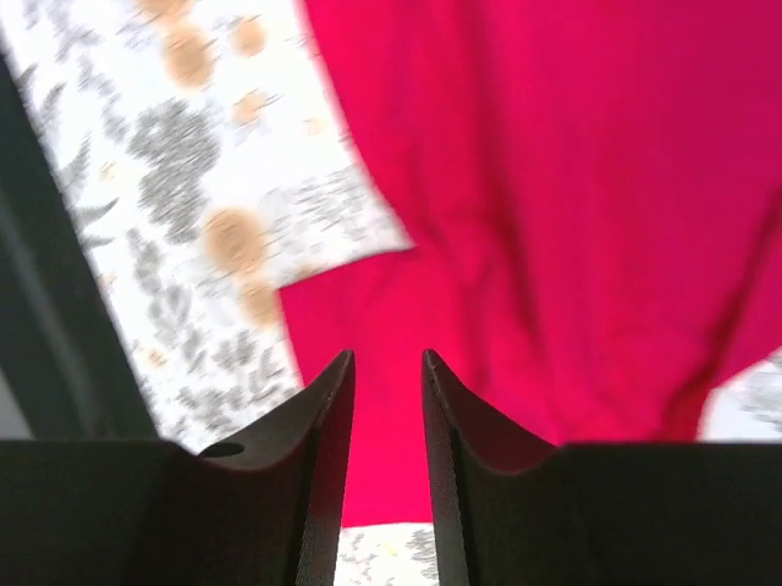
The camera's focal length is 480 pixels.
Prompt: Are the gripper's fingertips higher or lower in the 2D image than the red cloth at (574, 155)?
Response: Lower.

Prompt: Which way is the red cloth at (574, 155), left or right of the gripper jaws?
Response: Right.

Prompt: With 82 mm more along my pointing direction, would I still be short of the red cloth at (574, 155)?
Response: Yep.

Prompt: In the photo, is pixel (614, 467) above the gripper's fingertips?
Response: Nope.

